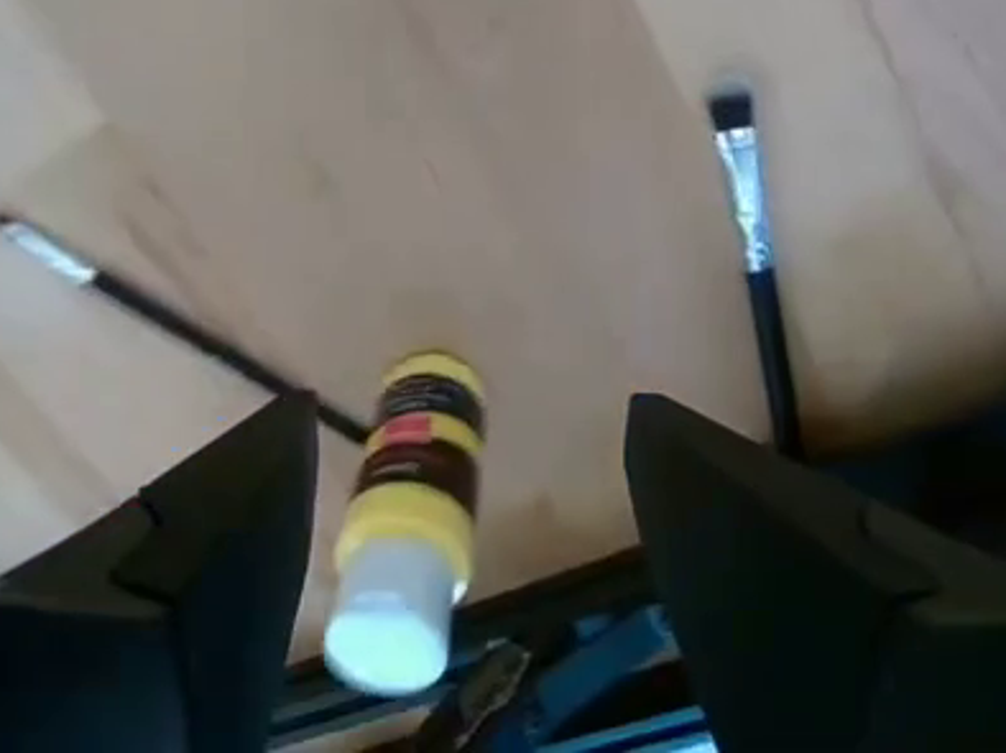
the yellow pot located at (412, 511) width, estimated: 3 centimetres
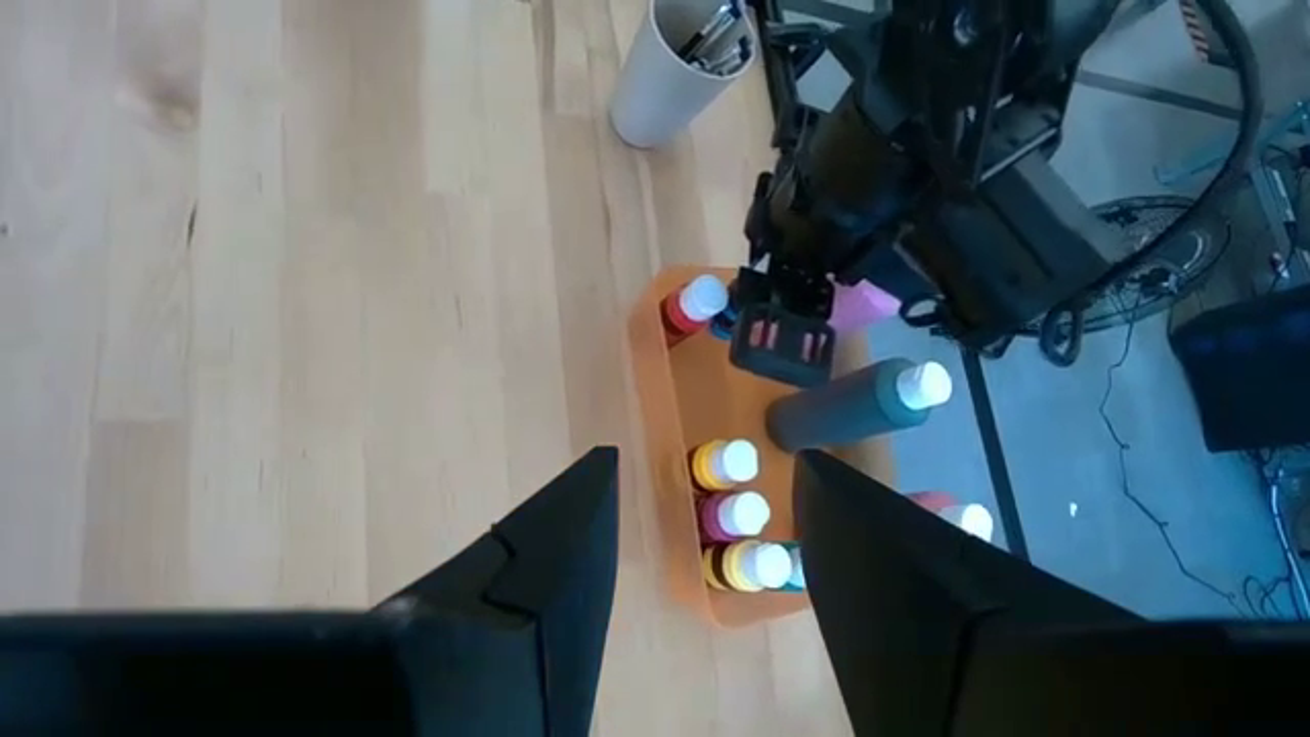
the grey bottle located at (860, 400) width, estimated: 5 centimetres
